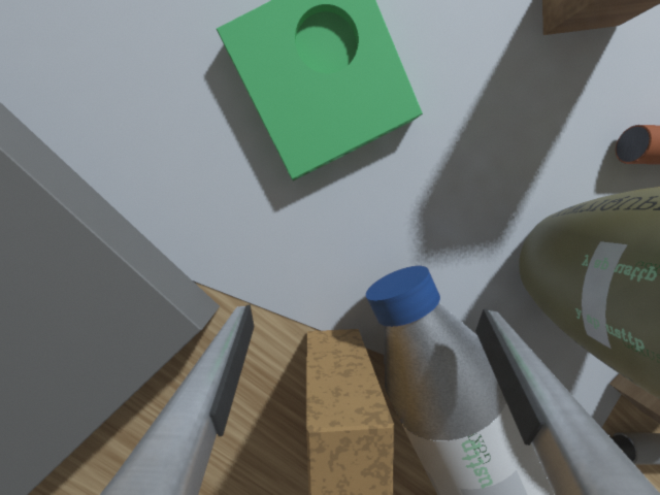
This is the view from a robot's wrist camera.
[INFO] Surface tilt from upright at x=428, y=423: 54 degrees
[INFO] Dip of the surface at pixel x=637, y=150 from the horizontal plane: 90 degrees
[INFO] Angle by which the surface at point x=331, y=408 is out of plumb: 0 degrees
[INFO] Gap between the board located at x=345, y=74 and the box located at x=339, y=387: 7.8 cm
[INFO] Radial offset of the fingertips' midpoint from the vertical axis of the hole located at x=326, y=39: 11.0 cm
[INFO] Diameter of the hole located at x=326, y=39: 2.7 cm
